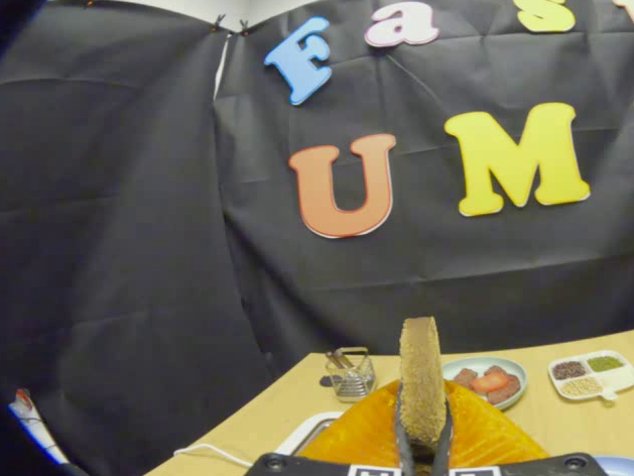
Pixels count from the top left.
depth of the orange toaster seen at x=487, y=438:
0.07 meters
point x=193, y=248 camera distance:
0.95 meters
point x=449, y=149 camera distance:
0.78 meters
point x=545, y=388 camera depth:
0.42 meters
nearest pick (point x=428, y=314, point x=183, y=139):
point x=428, y=314
point x=434, y=229 depth value:
0.80 meters
